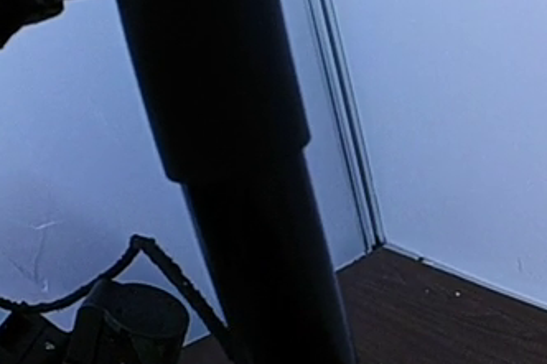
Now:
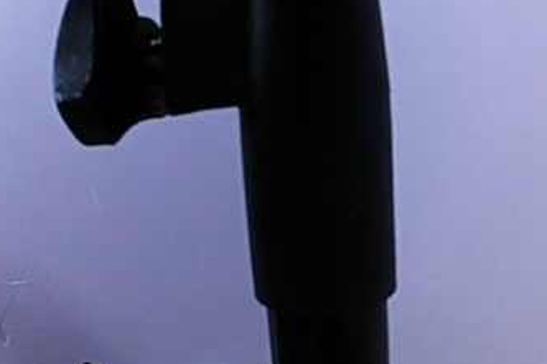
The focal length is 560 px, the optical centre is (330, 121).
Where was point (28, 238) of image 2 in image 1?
[47, 178]
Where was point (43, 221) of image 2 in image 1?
[59, 159]
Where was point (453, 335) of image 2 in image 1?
[488, 209]
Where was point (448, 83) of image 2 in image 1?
out of view
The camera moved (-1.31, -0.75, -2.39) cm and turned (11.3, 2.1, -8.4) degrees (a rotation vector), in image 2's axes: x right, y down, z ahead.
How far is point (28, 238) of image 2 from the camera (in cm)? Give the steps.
Same point in image 1: (47, 178)
Lens distortion: too large to triangulate
Estimated depth ≈ 64.4 cm
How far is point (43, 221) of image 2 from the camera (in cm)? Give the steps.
Same point in image 1: (59, 159)
Lens distortion: too large to triangulate
Estimated depth ≈ 65.6 cm
